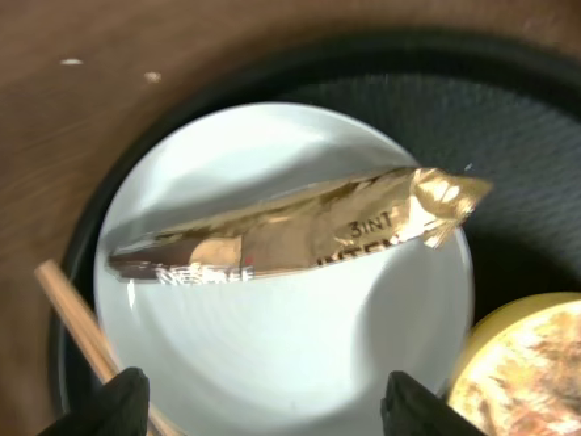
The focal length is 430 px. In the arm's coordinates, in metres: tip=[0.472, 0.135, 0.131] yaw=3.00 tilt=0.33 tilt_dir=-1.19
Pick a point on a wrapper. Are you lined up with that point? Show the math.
Wrapper: pixel (349, 217)
Going straight down, the gripper lands at: (307, 266)
Gap right in the image ≈ 0.020 m
Gap up in the image ≈ 0.030 m
Image right, in the arm's axes = (cos(yaw), sin(yaw)) = (cos(3.00), sin(3.00)) = (-0.990, 0.141)
Image up, in the arm's axes = (-sin(yaw), cos(yaw)) = (-0.141, -0.990)
Move = gap right · image right + gap up · image up = 0.020 · (-0.990, 0.141) + 0.030 · (-0.141, -0.990) = (-0.024, -0.027) m
New position = tip + move = (0.472, 0.135) + (-0.024, -0.027) = (0.448, 0.108) m
Length of the move = √((-0.024)² + (-0.027)²) = 0.036 m
Lined up (within 0.02 m)? 0.036 ≥ 0.02, so no
